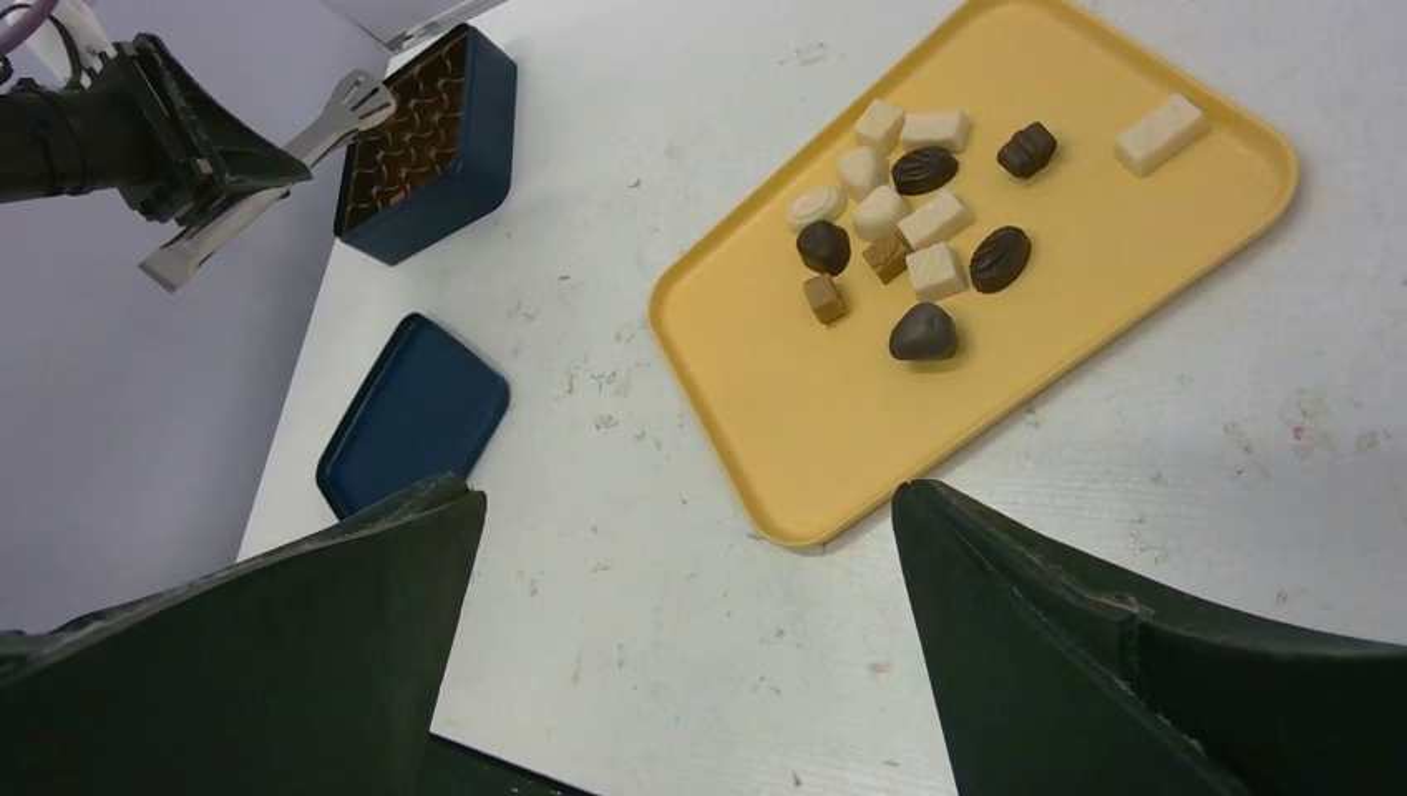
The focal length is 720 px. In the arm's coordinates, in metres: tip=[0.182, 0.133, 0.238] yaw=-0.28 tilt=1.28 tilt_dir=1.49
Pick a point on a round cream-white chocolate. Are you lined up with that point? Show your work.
Round cream-white chocolate: at (818, 206)
Going straight down, the gripper lands at: (972, 582)
Gap right in the image ≈ -0.060 m
Gap up in the image ≈ 0.225 m
Image right, in the arm's axes = (cos(yaw), sin(yaw)) = (cos(-0.28), sin(-0.28)) = (0.961, -0.276)
Image up, in the arm's axes = (-sin(yaw), cos(yaw)) = (0.276, 0.961)
Move = gap right × image right + gap up × image up = -0.060 × (0.961, -0.276) + 0.225 × (0.276, 0.961) = (0.004, 0.233) m
Goal = tip + move = (0.182, 0.133) + (0.004, 0.233) = (0.186, 0.366) m
Length of the move = √(0.004² + 0.233²) = 0.233 m
Lined up (within 0.02 m)? 0.233 ≥ 0.02, so no
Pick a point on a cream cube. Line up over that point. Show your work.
Cream cube: at (939, 219)
Going straight down, the gripper lands at: (972, 582)
Gap right in the image ≈ 0.010 m, ignoring height (the point only appears left of the landing spot because of the viewpoint)
Gap up in the image ≈ 0.189 m
Image right, in the arm's axes = (cos(yaw), sin(yaw)) = (cos(-0.28), sin(-0.28)) = (0.961, -0.276)
Image up, in the arm's axes = (-sin(yaw), cos(yaw)) = (0.276, 0.961)
Move = gap right × image right + gap up × image up = 0.010 × (0.961, -0.276) + 0.189 × (0.276, 0.961) = (0.062, 0.179) m
Goal = tip + move = (0.182, 0.133) + (0.062, 0.179) = (0.244, 0.312) m
Length of the move = √(0.062² + 0.179²) = 0.189 m
Lined up to begin with (within 0.02 m)? 0.189 ≥ 0.02, so no
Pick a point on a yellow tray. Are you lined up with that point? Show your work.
Yellow tray: at (833, 422)
Going straight down, the gripper lands at: (972, 582)
Gap right in the image ≈ -0.065 m
Gap up in the image ≈ 0.091 m
Image right, in the arm's axes = (cos(yaw), sin(yaw)) = (cos(-0.28), sin(-0.28)) = (0.961, -0.276)
Image up, in the arm's axes = (-sin(yaw), cos(yaw)) = (0.276, 0.961)
Move = gap right × image right + gap up × image up = -0.065 × (0.961, -0.276) + 0.091 × (0.276, 0.961) = (-0.037, 0.105) m
Goal = tip + move = (0.182, 0.133) + (-0.037, 0.105) = (0.145, 0.238) m
Length of the move = √((-0.037)² + 0.105²) = 0.111 m
Lined up (within 0.02 m)? 0.111 ≥ 0.02, so no
